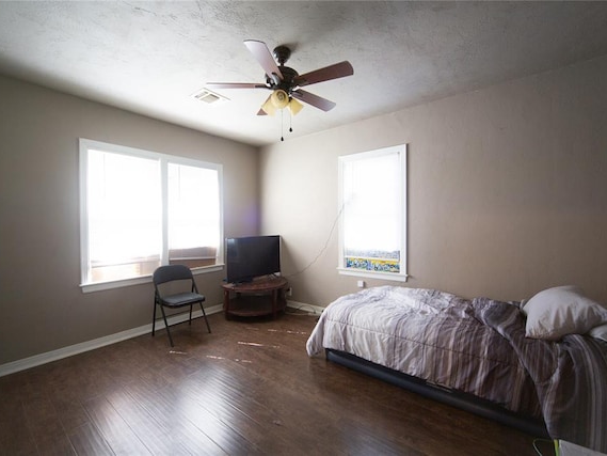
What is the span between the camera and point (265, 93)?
2.79 m

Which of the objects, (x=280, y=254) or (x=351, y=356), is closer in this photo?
(x=351, y=356)

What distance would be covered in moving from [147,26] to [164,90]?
0.95 meters

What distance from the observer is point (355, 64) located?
2345 mm

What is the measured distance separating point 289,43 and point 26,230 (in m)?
2.97

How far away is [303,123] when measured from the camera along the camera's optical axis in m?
3.72

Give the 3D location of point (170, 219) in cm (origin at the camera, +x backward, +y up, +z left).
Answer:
(-365, 12, 183)

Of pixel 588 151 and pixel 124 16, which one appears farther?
pixel 588 151

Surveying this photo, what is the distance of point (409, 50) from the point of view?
216 cm

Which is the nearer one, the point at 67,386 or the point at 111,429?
the point at 111,429

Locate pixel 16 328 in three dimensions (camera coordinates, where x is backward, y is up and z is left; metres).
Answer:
(-2.48, -0.94, 2.69)

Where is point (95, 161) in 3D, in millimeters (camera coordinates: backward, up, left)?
(-2988, 743, 2341)

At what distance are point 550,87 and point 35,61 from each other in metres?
4.55

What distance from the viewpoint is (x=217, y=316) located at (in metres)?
3.92

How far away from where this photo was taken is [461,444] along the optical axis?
1.63 m

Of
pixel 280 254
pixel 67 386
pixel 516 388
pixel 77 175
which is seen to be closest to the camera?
pixel 516 388

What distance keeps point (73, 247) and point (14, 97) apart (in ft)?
4.88

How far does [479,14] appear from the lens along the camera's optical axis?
178 centimetres

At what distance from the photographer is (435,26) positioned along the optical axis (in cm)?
189

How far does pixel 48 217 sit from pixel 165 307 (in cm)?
149

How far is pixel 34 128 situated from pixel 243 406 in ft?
10.6

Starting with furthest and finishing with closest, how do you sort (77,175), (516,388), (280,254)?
(280,254)
(77,175)
(516,388)

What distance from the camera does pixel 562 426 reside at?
1.49 m
